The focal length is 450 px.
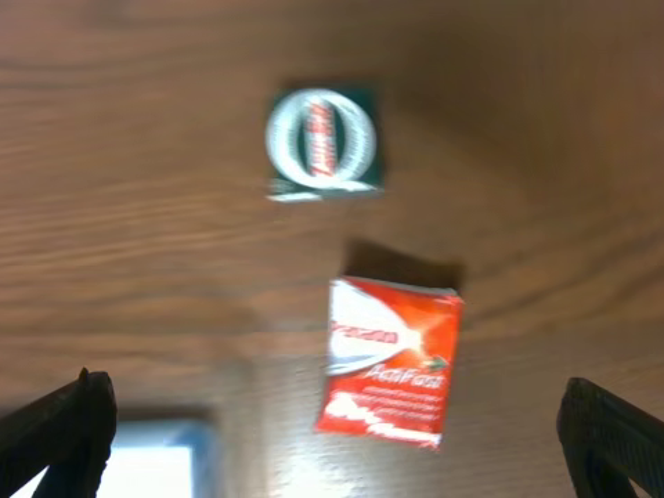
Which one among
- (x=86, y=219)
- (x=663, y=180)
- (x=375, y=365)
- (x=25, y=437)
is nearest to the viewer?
(x=25, y=437)

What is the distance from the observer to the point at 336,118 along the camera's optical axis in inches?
9.98

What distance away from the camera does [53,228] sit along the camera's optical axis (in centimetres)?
29.9

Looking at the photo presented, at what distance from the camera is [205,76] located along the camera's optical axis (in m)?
0.292

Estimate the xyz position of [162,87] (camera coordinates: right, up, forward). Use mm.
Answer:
(-111, 106, 295)

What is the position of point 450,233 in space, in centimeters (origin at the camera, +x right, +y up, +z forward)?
(7.2, 1.0, 27.1)

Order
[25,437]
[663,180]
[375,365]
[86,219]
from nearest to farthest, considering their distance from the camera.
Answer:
1. [25,437]
2. [375,365]
3. [663,180]
4. [86,219]

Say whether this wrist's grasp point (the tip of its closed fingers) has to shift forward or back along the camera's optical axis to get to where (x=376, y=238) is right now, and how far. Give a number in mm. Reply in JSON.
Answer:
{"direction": "forward", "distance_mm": 181}

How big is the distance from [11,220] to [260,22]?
0.699ft

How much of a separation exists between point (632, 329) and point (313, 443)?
20.1cm

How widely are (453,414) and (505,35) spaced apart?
0.232 meters

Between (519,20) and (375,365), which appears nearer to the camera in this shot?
(375,365)

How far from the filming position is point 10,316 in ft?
0.986

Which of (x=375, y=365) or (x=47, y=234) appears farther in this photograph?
(x=47, y=234)

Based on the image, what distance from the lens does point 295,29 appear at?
11.27 inches

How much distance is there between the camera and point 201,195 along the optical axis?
289 millimetres

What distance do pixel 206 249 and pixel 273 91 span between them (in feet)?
0.359

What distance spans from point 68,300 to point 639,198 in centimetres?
36.2

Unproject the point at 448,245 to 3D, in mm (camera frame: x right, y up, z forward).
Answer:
(71, 2, 271)

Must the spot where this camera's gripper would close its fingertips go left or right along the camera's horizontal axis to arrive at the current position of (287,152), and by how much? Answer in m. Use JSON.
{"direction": "left", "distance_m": 0.026}

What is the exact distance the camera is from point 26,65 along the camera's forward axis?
0.305 meters

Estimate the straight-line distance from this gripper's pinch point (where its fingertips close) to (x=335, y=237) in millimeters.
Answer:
188

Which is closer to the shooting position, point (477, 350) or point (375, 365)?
point (375, 365)

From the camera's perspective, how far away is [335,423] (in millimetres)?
241

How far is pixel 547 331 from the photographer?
0.263 meters

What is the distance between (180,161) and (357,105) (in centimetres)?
12.2

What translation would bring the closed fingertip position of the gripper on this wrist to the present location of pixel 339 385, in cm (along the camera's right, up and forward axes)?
(0.3, -3.7, 14.2)
